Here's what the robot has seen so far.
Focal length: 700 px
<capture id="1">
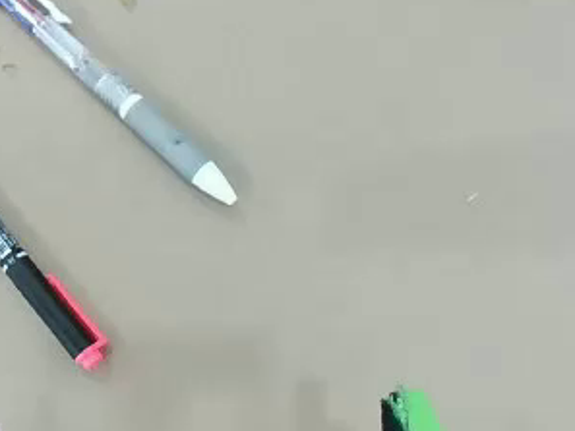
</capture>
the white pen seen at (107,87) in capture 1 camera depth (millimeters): 248
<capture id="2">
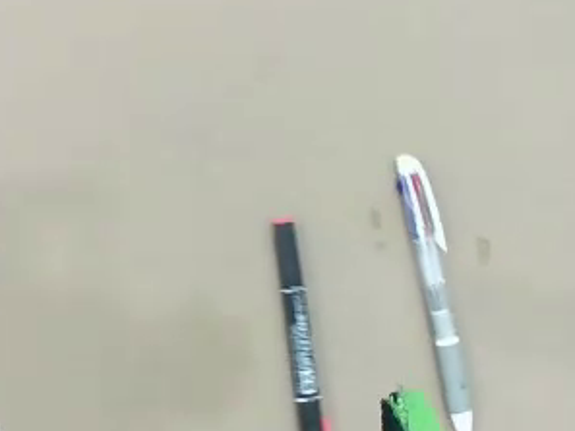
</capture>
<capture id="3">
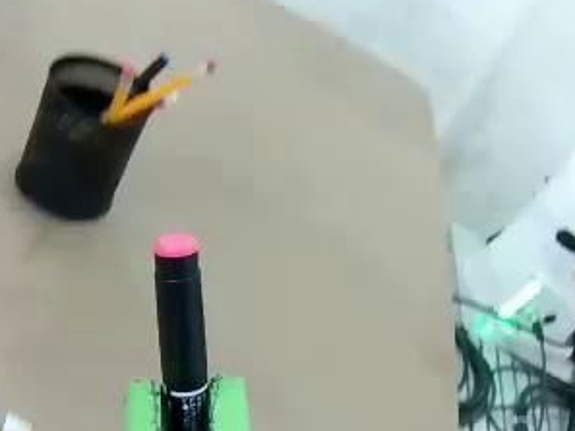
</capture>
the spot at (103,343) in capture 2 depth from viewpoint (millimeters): 315
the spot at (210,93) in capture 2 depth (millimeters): 333
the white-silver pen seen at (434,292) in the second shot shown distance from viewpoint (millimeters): 331
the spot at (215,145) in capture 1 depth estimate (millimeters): 255
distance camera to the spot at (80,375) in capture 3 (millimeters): 414
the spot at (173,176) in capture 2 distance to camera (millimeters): 327
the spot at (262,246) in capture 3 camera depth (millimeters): 596
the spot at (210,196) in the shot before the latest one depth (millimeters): 328
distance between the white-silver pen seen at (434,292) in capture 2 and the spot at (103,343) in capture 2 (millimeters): 158
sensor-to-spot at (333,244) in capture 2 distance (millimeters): 334
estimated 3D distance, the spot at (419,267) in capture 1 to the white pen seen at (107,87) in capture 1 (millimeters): 130
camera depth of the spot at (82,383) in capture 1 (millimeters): 242
